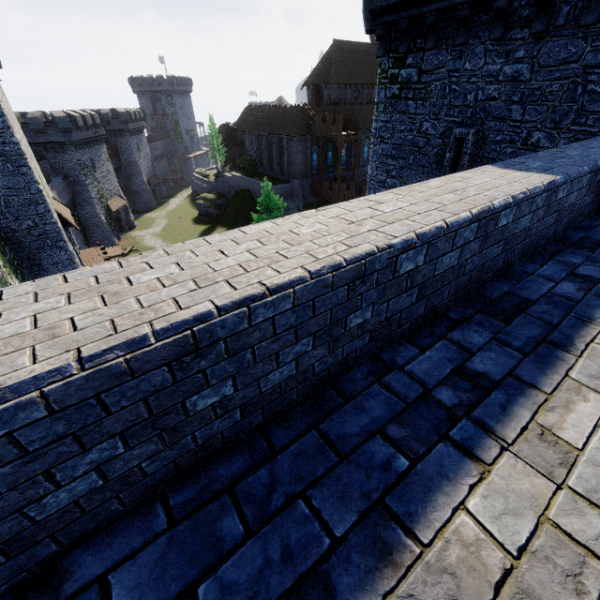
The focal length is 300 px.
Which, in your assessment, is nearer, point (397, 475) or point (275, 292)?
point (275, 292)

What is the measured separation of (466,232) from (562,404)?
147 centimetres

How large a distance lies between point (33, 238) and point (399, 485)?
1070 inches

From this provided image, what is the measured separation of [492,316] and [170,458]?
308 centimetres

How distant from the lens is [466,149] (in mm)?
9578

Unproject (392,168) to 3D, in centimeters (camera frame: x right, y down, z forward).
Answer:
(376, -536, 1221)

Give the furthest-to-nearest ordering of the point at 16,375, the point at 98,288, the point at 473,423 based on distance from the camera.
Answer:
the point at 473,423, the point at 98,288, the point at 16,375

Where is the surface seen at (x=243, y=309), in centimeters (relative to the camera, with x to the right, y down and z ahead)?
(-28, 5, 149)

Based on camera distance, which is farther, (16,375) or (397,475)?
(397,475)

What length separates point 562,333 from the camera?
9.01 ft

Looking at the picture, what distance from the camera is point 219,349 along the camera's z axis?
59.1 inches

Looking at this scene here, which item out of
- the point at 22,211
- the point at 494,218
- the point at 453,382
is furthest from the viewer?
the point at 22,211

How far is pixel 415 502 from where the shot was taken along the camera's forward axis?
163cm

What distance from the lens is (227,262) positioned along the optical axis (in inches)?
72.2

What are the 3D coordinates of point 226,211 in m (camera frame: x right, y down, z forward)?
(-12.69, -15.28, 51.75)

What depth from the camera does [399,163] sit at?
38.9 ft

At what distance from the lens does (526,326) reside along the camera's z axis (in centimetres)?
283

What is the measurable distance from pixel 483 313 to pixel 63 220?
94.8ft

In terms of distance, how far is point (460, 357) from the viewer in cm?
253

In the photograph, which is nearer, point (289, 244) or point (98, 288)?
point (98, 288)

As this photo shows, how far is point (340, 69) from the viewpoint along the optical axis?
148ft

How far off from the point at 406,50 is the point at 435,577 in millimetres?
13283

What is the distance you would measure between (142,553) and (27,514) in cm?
55
